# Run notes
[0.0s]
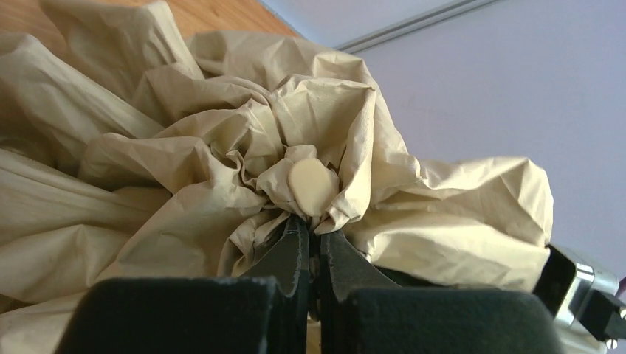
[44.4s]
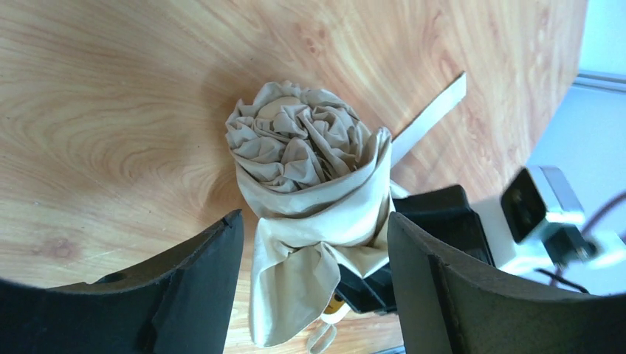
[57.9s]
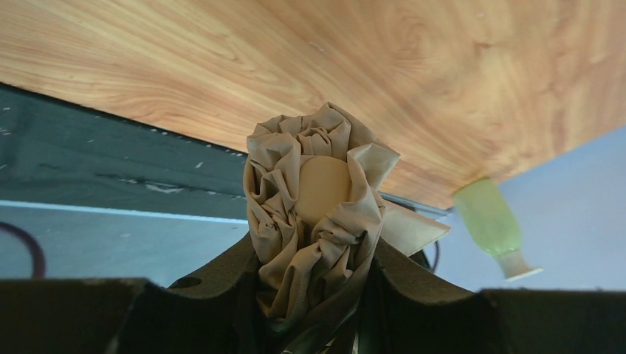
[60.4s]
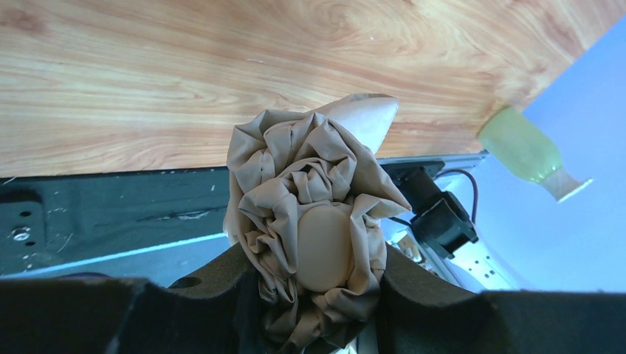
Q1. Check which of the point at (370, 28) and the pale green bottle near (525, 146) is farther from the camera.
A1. The pale green bottle near (525, 146).

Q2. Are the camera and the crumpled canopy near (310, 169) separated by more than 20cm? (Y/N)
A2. N.

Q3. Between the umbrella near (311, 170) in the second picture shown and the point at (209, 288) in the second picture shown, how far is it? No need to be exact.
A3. Approximately 7cm.

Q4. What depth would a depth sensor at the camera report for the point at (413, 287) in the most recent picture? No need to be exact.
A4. Approximately 7cm.

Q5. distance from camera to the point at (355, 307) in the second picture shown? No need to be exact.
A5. Approximately 24cm.

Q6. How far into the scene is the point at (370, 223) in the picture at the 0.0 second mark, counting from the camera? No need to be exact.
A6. Approximately 14cm.

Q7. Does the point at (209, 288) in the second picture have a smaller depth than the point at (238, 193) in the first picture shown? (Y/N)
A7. Y.

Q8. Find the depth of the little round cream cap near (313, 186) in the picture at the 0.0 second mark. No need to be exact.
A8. Approximately 12cm.

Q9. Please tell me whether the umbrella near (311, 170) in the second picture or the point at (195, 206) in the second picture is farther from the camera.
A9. The point at (195, 206) in the second picture.

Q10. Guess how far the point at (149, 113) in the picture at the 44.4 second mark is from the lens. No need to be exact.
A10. Approximately 15cm.

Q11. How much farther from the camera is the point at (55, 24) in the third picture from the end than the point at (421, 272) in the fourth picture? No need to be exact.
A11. 3cm.

